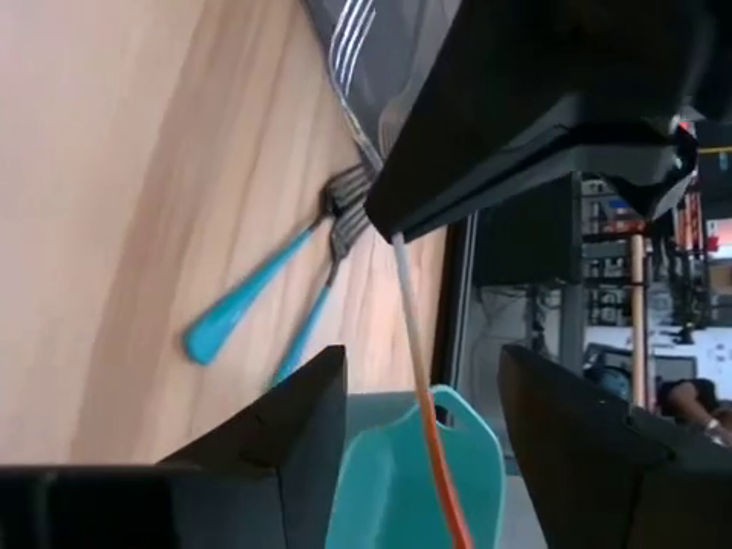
Looking at this photo, what's the depth of the spot at pixel (391, 302)? Tell me briefly.
35.6 centimeters, roughly.
What is the distance between the camera and the spot at pixel (653, 127)? Tell me briefly.
12.4 centimeters from the camera.
the spot at pixel (715, 176) vs the spot at pixel (43, 296), which is further away
Answer in a sentence.
It would be the spot at pixel (715, 176).
How far from the spot at pixel (683, 438) is the spot at pixel (715, 176)? Tell me briefly.
Close to 304.1 centimeters.
What's the camera's distance to the spot at pixel (693, 304)? Tell me briefly.
About 266.2 centimeters from the camera.
Relative to the camera, is the spot at pixel (307, 380) farther off than the spot at pixel (683, 438)? Answer yes or no.
Yes.
